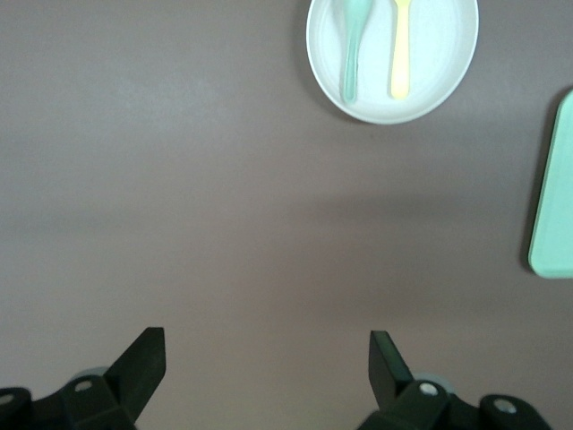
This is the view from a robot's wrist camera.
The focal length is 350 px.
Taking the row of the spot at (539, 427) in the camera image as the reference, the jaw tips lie above it.
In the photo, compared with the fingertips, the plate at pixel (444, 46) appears higher.
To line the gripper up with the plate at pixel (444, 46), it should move 7.9 inches to the right and 9.9 inches up.
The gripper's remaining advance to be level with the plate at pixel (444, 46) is 11.1 inches.
